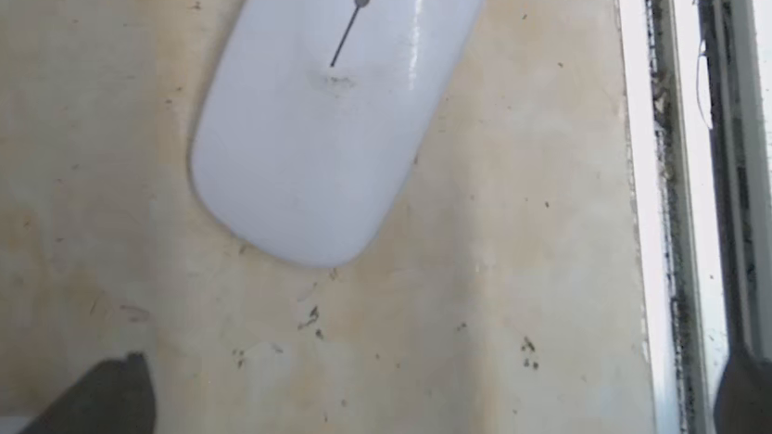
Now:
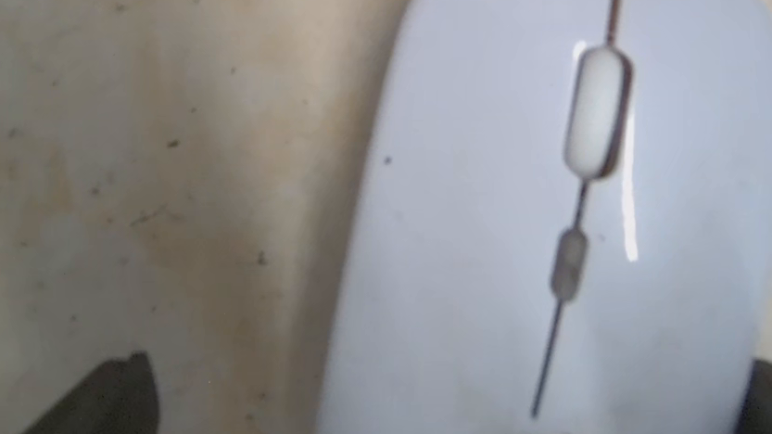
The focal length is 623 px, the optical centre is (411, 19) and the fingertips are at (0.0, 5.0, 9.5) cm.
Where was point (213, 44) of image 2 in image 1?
out of view
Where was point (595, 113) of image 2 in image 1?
out of view
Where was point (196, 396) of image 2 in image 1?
[139, 82]
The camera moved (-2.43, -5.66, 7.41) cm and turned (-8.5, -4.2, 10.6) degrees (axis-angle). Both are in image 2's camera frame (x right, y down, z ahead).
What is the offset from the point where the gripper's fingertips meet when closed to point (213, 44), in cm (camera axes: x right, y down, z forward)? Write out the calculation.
In image 1: out of view, so can't triangulate
Estimated depth ≈ 10.1 cm
Right of the camera = (x − centre x) × depth / focal length = (213 − 411) × 10.1 / 623 = -3.2 cm
Down from the camera = (y − centre y) × depth / focal length = (44 − 19) × 10.1 / 623 = 0.4 cm
Offset = (right, down, depth) − fingertips = (-3.2, 0.4, 10.1) − (0.0, 5.0, 9.5) = (-3.2, -4.6, 0.6) cm
Between the fingers? no
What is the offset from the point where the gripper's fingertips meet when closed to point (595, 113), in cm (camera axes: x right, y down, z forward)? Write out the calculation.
In image 1: out of view, so can't triangulate
Estimated depth ≈ 7.6 cm
Right of the camera = (x − centre x) × depth / focal length = (595 − 411) × 7.6 / 623 = 2.2 cm
Down from the camera = (y − centre y) × depth / focal length = (113 − 19) × 7.6 / 623 = 1.1 cm
Offset = (right, down, depth) − fingertips = (2.2, 1.1, 7.6) − (0.0, 5.0, 9.5) = (2.2, -3.9, -1.9) cm
Between the fingers? no
